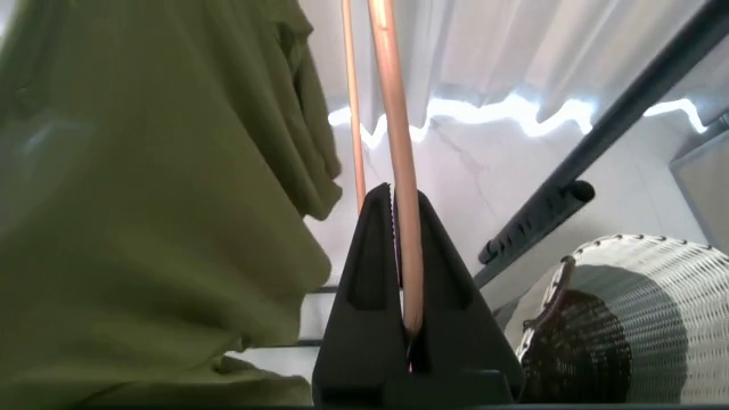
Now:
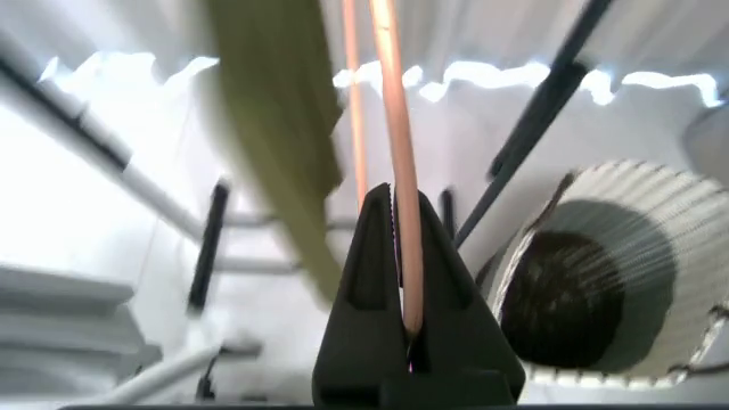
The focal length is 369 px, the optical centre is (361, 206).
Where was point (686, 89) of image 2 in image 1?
[672, 114]
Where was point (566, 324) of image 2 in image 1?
[569, 382]
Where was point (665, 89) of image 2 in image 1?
[650, 113]
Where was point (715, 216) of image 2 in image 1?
[724, 286]
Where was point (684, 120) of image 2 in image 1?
[671, 147]
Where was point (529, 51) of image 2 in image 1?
[508, 86]
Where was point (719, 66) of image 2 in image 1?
[702, 90]
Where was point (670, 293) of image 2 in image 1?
[683, 360]
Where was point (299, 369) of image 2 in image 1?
out of view
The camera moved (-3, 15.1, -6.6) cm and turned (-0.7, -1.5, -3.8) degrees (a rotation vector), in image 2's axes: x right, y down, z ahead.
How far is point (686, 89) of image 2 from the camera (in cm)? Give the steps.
Match in image 1: (672, 114)
Lens distortion: small
Without the rotation = (672, 114) rotated by (0.7, 1.5, 3.8) degrees = (696, 129)
Parallax in y = 129 - 89 = 40 px
Pixels from centre = 129 - 206 = -77 px
Depth = (focal length * move down - pixels from centre * move ahead) / parallax = (369 * 15.1 - (-77) * (-6.6)) / 40 = (5571.9 - 508.2) / 40 = 5063.7 / 40 = 126.6 cm
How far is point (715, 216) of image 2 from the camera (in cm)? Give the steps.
Match in image 1: (724, 286)
Lens distortion: too large to triangulate
Depth ~ 66.4 cm
